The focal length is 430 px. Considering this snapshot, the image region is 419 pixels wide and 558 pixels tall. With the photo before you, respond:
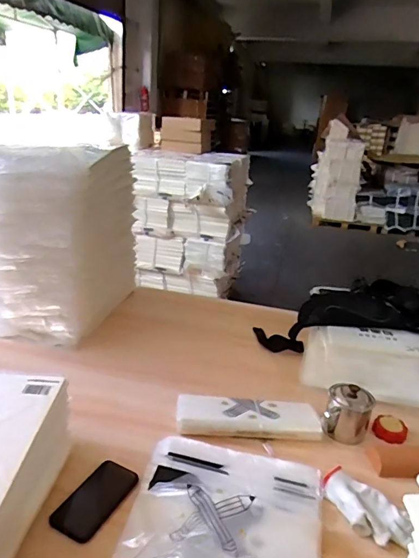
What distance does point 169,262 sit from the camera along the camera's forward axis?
8.822 feet

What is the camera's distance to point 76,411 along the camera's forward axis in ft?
2.978

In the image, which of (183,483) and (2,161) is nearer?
(183,483)

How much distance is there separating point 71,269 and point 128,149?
0.440 m

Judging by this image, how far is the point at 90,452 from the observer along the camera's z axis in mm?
809

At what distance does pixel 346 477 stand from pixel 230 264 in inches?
81.10

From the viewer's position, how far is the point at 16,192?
90.2 cm

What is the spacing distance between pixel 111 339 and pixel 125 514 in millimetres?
586

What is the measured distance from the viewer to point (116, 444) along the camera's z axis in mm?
844

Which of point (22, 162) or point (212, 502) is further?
point (22, 162)

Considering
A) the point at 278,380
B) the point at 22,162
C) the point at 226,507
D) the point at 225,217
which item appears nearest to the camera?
the point at 226,507

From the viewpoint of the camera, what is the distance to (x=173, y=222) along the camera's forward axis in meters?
2.625

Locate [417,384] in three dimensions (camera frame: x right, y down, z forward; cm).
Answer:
(45.6, 23.2, 98.1)

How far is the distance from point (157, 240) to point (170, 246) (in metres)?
0.096

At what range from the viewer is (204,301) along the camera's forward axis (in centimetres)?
143.9

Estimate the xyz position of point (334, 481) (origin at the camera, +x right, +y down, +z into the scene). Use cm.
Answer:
(21.6, 35.3, 76.4)

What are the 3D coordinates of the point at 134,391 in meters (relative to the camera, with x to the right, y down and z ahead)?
(-0.178, 0.265, 1.008)

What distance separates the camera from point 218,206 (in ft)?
8.317

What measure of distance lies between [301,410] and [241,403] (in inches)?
4.84

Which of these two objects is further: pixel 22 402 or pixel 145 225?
pixel 145 225

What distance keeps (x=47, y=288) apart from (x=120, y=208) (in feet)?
0.981

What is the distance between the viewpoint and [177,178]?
2460 millimetres

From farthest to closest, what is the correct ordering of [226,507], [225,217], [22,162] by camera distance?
1. [225,217]
2. [22,162]
3. [226,507]
